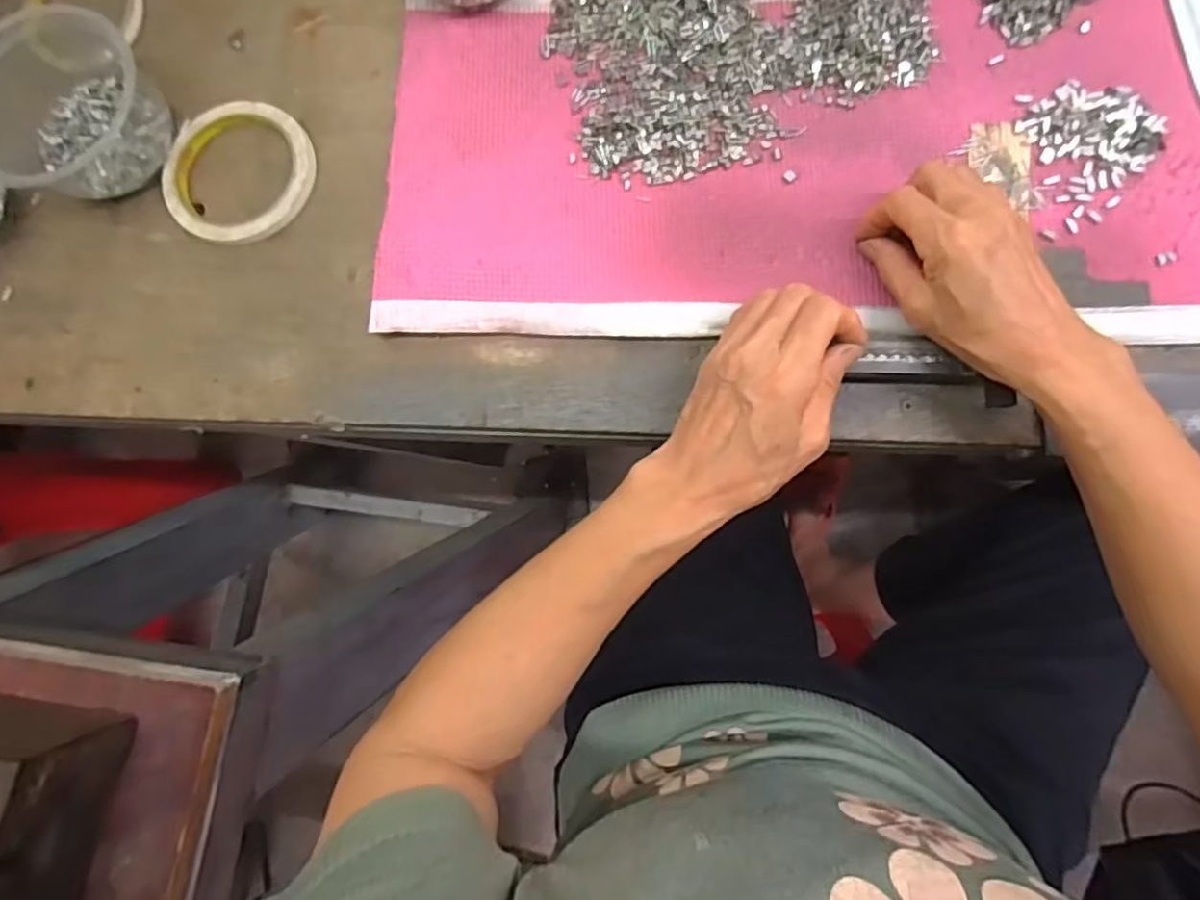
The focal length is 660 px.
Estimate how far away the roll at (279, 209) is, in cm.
44.0
